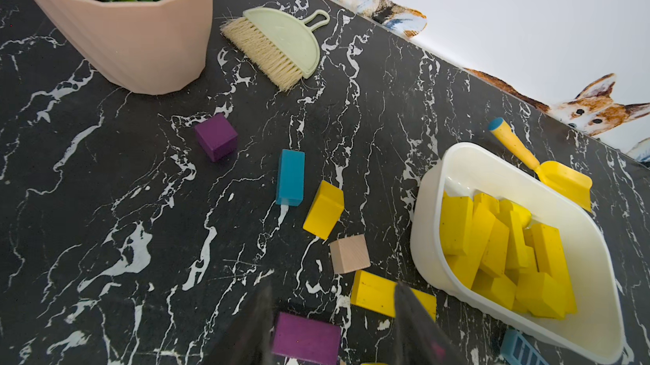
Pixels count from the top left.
Prompt: Which way should the gripper drift, left or right, to bump into the small yellow block seen at (456, 213)?
Response: Right.

Prompt: If the purple block seen at (307, 339) were pushed directly away from the small yellow block seen at (456, 213), would it move to the left or right in the image?
Response: Left.

Prompt: If you spun the picture half a turn, which of the purple block seen at (307, 339) or the yellow building block seen at (328, 205) would sit lower in the frame?
Response: The yellow building block.

